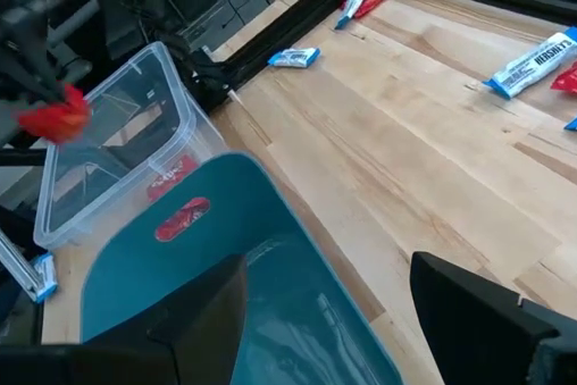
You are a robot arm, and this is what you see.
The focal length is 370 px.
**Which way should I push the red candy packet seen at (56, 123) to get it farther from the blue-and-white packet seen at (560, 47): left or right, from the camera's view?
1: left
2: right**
1

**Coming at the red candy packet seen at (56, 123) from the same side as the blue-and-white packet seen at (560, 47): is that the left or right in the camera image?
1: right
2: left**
1

